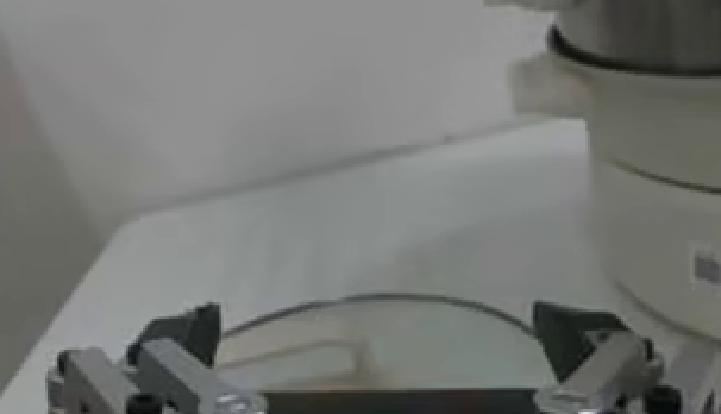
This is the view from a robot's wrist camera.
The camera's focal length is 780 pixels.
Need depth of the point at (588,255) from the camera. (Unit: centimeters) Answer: ~51.0 centimeters
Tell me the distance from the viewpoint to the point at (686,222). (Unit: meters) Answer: ~0.373 meters
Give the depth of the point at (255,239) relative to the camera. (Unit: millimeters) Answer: ~664 millimeters
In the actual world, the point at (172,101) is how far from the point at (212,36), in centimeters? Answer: ~7.8 centimeters
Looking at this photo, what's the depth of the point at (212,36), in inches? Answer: ~29.1 inches
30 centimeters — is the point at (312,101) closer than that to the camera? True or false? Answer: false
